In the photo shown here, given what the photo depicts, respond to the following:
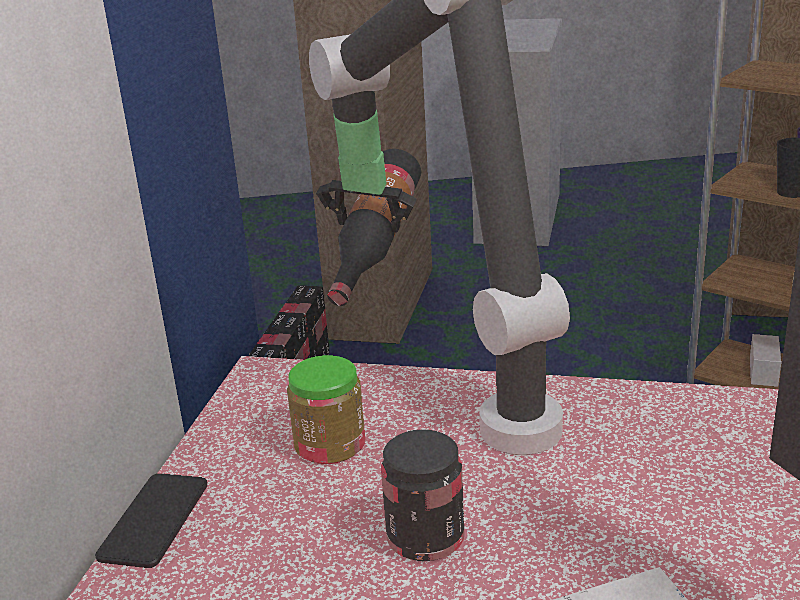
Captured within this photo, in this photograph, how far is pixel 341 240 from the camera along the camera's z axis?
4.666 feet

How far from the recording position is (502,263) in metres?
1.068

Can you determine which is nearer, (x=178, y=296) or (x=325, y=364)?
(x=325, y=364)

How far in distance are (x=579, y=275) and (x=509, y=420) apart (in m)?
2.122

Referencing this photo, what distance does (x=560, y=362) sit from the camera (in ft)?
8.896

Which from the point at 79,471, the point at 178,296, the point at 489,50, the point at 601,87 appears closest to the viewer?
the point at 489,50

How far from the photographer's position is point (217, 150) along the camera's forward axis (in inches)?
93.77

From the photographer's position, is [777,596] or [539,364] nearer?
[777,596]

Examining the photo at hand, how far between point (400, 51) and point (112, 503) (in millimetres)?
692

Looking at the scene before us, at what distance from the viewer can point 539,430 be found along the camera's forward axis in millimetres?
1124

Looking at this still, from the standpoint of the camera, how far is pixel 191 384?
2.297 meters

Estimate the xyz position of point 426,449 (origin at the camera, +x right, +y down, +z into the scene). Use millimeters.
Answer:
(26, 148, 968)

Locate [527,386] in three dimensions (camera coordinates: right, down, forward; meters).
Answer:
(0.146, 0.099, 1.117)

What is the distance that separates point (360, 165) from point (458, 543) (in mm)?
582

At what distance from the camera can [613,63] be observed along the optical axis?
3.974m

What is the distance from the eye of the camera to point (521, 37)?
10.875 ft

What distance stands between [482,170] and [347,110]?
30.0 centimetres
